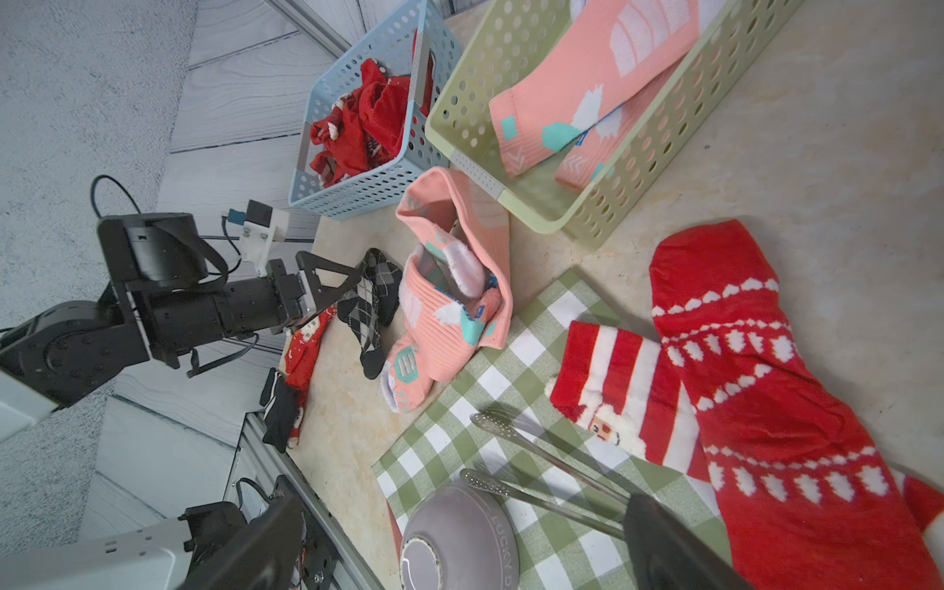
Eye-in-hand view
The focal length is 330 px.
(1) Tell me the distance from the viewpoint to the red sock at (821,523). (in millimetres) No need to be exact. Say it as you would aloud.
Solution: one hundred sixty-nine millimetres
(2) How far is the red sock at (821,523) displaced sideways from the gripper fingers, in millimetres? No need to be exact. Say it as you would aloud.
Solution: right one hundred eighty-two millimetres
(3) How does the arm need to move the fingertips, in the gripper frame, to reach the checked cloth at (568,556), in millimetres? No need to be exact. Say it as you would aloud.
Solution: right seventy-nine millimetres, down one hundred eighty-five millimetres and forward ninety millimetres
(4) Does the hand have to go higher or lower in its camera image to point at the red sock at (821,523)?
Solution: down
